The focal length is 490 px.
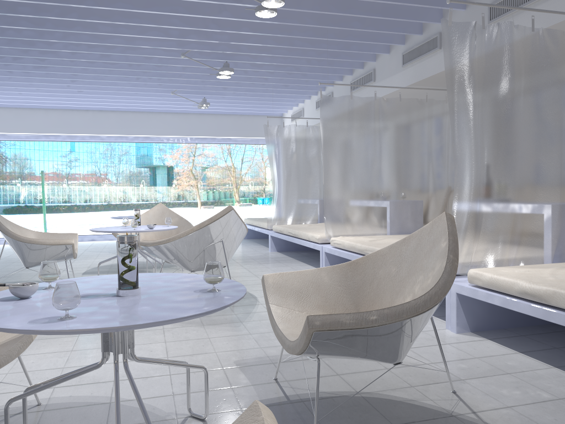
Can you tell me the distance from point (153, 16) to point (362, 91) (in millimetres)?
2900

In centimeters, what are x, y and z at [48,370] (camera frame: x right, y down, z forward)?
(-114, 77, 238)

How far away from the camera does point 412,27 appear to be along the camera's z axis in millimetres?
4980

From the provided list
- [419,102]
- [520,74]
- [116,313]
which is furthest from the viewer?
[419,102]

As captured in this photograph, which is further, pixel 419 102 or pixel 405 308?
pixel 419 102

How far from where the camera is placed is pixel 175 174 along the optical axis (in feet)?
37.0

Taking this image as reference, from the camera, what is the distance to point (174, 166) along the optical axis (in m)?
11.3

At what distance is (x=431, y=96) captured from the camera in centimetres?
592

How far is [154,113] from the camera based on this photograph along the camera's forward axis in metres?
9.40

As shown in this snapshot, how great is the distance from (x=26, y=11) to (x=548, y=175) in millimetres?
4415

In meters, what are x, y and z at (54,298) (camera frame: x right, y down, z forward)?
(-0.56, 0.22, 1.21)

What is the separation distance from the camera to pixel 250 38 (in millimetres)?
5236

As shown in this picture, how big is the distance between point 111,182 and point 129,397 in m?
9.51

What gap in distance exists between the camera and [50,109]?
8.90 meters

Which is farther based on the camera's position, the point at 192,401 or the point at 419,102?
the point at 419,102

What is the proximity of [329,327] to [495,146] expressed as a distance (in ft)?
6.81

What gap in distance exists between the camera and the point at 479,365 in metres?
2.36

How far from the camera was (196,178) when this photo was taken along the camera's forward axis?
37.4 ft

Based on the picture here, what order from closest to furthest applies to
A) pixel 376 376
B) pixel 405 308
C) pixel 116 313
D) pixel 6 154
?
pixel 116 313
pixel 405 308
pixel 376 376
pixel 6 154

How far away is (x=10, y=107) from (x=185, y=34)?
17.4ft

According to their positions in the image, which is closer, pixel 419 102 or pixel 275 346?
pixel 275 346

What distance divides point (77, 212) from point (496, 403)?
1031 centimetres

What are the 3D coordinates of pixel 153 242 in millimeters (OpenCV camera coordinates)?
(-1043, 243, 3960)
